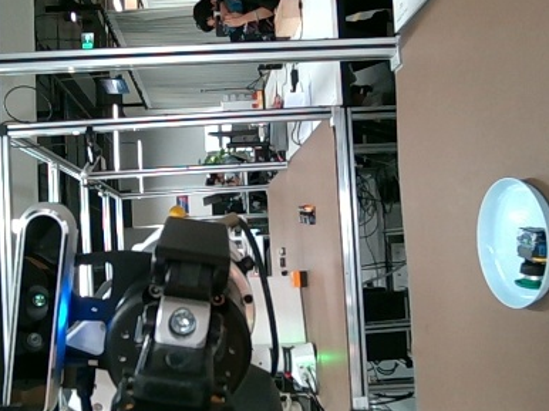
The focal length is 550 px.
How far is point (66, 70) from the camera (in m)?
1.268
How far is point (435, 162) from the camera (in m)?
1.086
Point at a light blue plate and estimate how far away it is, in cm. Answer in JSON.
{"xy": [514, 205], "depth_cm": 78.8}
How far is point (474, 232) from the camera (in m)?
0.932
